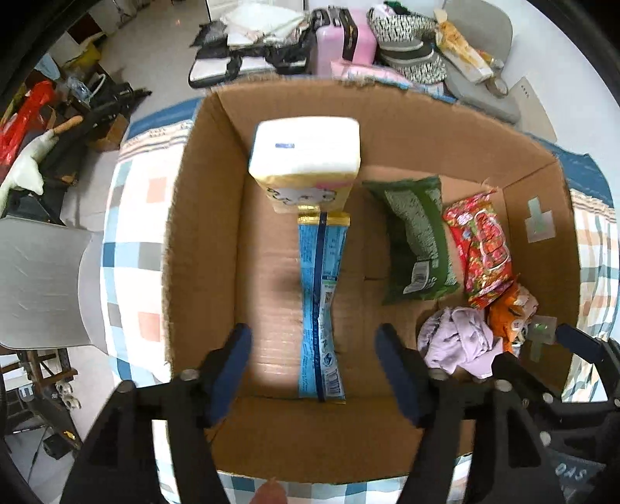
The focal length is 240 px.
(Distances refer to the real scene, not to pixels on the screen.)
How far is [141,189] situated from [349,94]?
24.2 centimetres

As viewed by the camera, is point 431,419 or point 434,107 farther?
point 434,107

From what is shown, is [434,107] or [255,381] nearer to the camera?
[434,107]

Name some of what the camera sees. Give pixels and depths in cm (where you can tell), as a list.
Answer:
- long blue packet (322,302): 18.2 cm
- checked bedsheet (132,248): 20.8 cm
- yellow-white tissue pack (306,155): 12.5 cm
- white plush toy (27,163)
- grey chair (39,279)
- green bag (417,240): 17.5 cm

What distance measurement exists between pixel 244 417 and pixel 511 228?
359 mm

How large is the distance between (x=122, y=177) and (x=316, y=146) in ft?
0.884

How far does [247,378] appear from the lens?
204mm

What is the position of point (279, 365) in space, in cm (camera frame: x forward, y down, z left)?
(20.7, 9.5, 3.1)

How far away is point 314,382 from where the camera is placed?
0.623 feet

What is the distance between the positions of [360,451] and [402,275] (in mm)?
148

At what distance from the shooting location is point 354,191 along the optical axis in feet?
0.729

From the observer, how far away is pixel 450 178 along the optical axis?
22.4cm

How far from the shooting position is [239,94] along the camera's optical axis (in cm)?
12.8

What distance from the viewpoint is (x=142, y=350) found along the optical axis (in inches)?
8.00

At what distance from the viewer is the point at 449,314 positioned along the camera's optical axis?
0.187 metres

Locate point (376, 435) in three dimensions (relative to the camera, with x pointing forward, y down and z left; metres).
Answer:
(0.141, 0.131, -0.048)

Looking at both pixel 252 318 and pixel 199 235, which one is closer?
pixel 199 235

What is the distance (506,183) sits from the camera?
21.2cm
